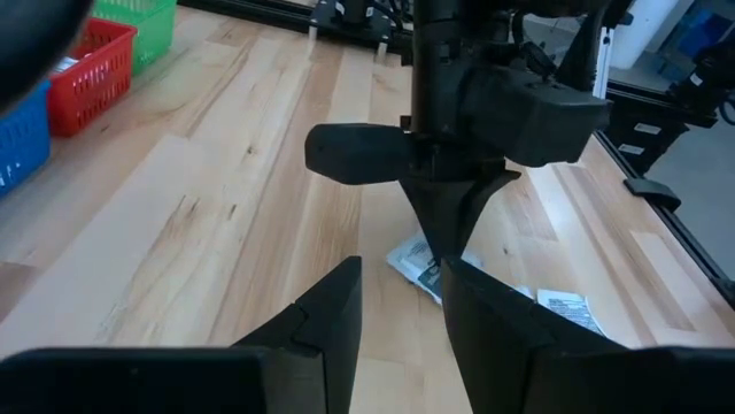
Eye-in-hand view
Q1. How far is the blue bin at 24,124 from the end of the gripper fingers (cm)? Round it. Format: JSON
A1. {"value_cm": 27}

